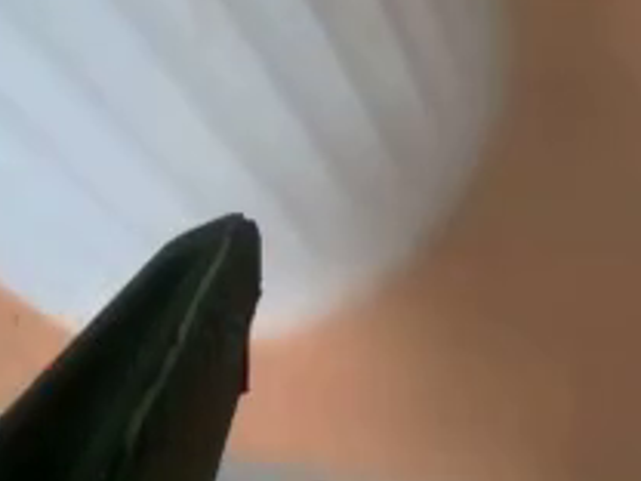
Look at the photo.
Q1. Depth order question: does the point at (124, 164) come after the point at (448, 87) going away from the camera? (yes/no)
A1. no

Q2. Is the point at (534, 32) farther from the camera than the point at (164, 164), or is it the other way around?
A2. I think the point at (534, 32).

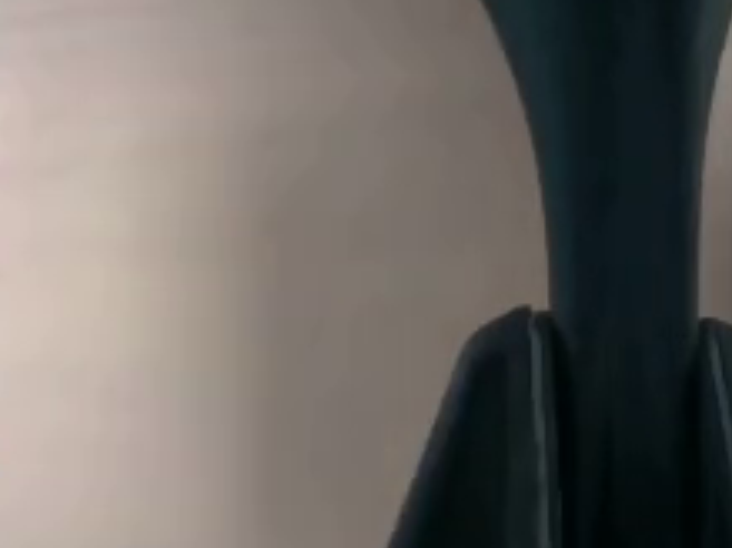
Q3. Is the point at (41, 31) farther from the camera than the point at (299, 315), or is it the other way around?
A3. I think the point at (41, 31).

